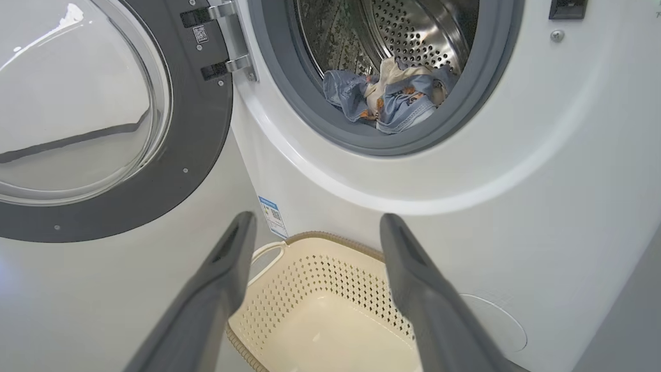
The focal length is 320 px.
- How much more remote from the camera is the blue bear-print clothes at (389, 100) than the washing machine at (570, 196)? A rough figure will do. Tell me briefly.
- 153 mm behind.
- how far is it the washing machine at (570, 196) to the cream basket at (321, 317)
A rough figure will do. Answer in a sentence.
- That's roughly 418 mm.
- Distance of the cream basket at (321, 317) from the lens? A rough figure will do. Tell me briefly.
- Roughly 550 mm from the viewpoint.
